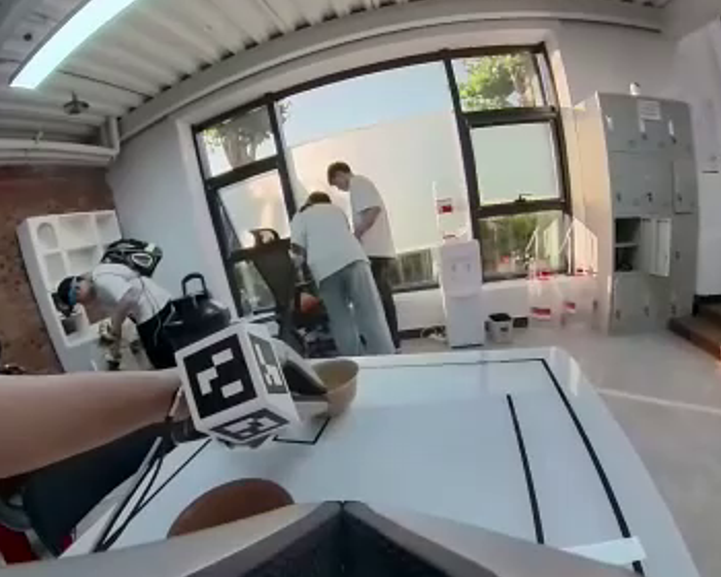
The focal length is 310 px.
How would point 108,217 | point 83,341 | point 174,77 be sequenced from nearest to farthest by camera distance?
point 83,341, point 174,77, point 108,217

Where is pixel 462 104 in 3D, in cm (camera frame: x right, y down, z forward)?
(94.5, -173.5, 273.8)

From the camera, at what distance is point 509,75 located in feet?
8.62

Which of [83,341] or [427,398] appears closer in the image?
[427,398]

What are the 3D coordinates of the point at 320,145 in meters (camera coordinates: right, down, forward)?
(-0.380, -1.422, 3.015)

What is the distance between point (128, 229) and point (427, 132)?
333.2 centimetres

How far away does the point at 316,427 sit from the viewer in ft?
1.34

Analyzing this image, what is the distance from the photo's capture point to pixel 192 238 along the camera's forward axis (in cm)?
304.0

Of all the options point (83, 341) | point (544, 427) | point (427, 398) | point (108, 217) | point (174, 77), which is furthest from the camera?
point (108, 217)

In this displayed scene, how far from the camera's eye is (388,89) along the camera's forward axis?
110.57 inches

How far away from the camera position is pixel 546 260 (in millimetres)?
2950

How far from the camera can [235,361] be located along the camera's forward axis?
21.6cm

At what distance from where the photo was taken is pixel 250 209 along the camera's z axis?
3.27 metres

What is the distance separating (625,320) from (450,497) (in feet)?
9.26

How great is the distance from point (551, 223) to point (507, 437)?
3159 millimetres

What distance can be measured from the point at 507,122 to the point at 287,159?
2120mm

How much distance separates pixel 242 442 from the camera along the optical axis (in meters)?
0.24

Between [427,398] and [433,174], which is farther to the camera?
[433,174]

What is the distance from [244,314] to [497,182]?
3019 mm

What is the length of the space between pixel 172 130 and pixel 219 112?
1.703 ft

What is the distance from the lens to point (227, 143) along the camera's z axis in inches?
122.30

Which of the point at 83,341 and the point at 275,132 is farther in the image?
the point at 275,132

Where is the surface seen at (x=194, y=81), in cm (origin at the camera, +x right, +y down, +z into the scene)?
(-152.6, -204.2, 257.8)
